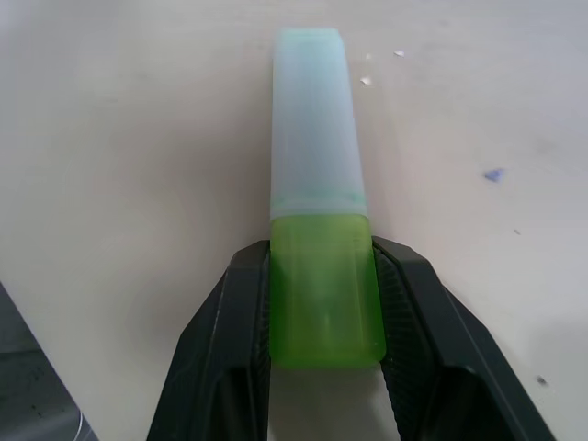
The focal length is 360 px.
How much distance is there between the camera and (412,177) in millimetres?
123

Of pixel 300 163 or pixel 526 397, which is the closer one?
pixel 526 397

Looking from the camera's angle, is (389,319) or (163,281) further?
(163,281)

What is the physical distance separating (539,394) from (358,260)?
0.207 feet

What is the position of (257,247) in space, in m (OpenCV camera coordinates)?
(-0.008, 0.007, 0.088)

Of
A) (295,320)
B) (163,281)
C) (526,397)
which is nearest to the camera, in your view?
(526,397)

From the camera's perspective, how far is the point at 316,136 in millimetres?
98

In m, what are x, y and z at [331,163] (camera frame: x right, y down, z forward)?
(0.011, -0.014, 0.094)

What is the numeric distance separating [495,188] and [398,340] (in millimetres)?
79

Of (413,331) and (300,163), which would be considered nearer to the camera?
(413,331)

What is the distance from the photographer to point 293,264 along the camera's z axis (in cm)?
8.4

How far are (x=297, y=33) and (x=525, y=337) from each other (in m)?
0.115

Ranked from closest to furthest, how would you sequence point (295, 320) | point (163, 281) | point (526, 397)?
point (526, 397) → point (295, 320) → point (163, 281)

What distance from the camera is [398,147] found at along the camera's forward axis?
0.417 ft

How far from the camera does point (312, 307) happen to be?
8.0 cm

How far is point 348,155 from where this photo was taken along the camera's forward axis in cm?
9.7

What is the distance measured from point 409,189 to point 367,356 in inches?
2.50

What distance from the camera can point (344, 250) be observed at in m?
0.085

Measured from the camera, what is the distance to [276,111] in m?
0.105

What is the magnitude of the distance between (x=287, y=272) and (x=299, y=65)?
6.5 cm

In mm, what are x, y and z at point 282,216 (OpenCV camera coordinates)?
(-2, -1, 89)

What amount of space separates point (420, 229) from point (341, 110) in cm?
4.5

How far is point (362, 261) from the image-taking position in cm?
8.4
